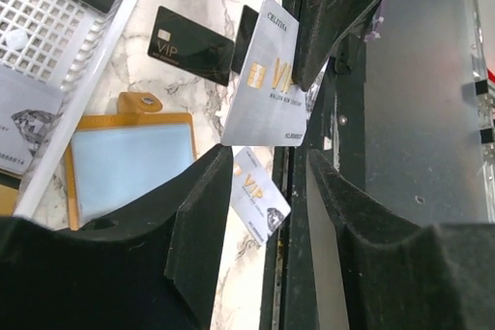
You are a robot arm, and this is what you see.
tool tip to the white basket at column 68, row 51, distance please
Use cm. Tell me briefly.
21.7 cm.
How far away does the silvery-white credit card at column 256, row 199 sit from the point where this was shot? Use cm. Tell me briefly.
Estimated at 37.5 cm.
Give the lateral move that would center the gripper on the silvery-white credit card at column 256, row 199. Use cm. Tell me briefly.
About 1.9 cm left, I think.
